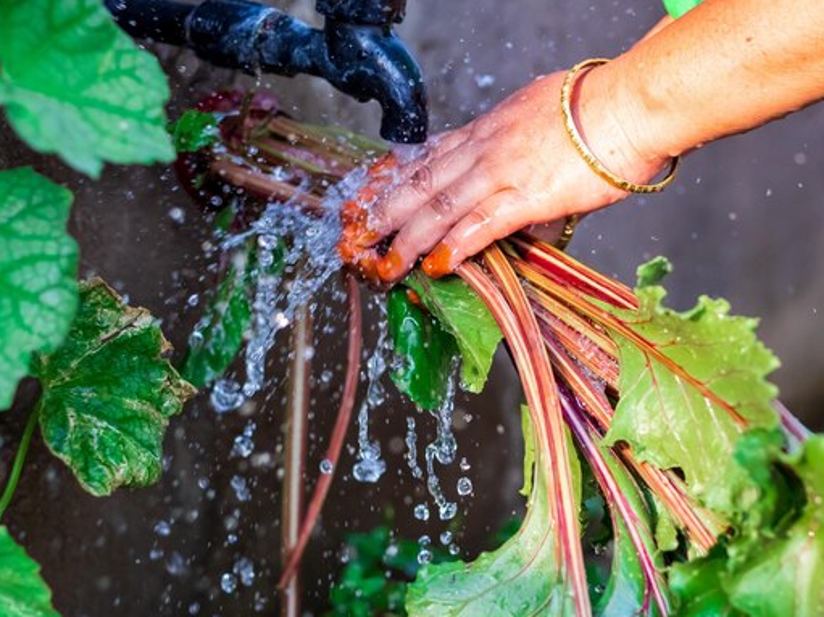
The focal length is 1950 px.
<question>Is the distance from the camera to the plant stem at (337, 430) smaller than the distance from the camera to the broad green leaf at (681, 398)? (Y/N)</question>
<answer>N</answer>
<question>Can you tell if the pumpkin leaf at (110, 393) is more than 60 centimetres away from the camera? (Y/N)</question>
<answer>Y</answer>
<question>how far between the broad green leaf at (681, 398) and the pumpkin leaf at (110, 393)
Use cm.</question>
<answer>26.5 centimetres</answer>
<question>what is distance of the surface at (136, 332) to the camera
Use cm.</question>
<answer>90.9 centimetres</answer>
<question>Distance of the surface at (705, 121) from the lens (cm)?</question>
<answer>91.7 centimetres</answer>
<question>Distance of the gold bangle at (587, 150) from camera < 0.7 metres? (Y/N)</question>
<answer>N</answer>
